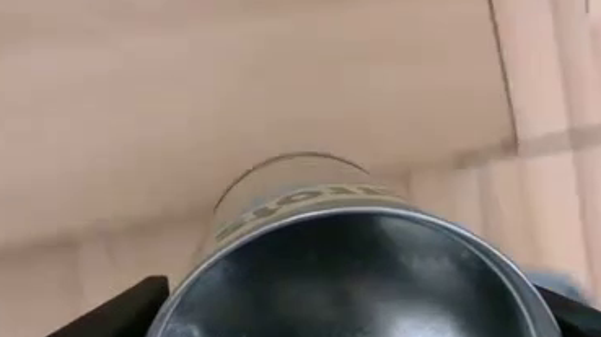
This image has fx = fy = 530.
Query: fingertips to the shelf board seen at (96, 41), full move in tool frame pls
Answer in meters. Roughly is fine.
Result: Left: 0.09 meters, up: 0.04 meters, forward: 0.12 meters.
